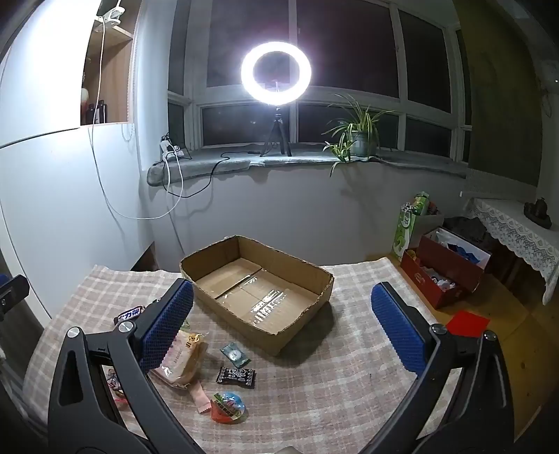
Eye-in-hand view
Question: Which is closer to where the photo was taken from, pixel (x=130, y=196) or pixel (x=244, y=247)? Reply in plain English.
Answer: I'd say pixel (x=244, y=247).

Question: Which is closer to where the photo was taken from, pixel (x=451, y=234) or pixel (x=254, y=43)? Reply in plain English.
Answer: I'd say pixel (x=451, y=234).

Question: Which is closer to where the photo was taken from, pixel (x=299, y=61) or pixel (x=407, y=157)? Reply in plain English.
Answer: I'd say pixel (x=299, y=61).

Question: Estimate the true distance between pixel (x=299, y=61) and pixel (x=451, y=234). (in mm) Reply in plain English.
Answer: ~923 millimeters

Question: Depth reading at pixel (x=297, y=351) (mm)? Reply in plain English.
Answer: That's 276 millimeters.

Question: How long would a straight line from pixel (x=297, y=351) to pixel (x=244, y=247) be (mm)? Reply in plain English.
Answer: My estimate is 269 millimeters.

